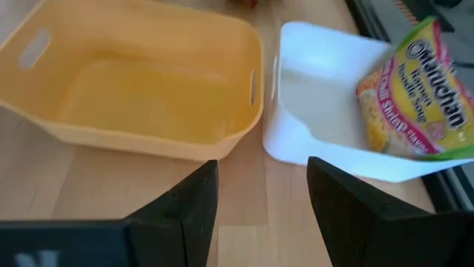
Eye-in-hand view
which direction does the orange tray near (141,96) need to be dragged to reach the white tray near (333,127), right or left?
right
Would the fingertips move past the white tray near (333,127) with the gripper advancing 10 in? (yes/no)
yes
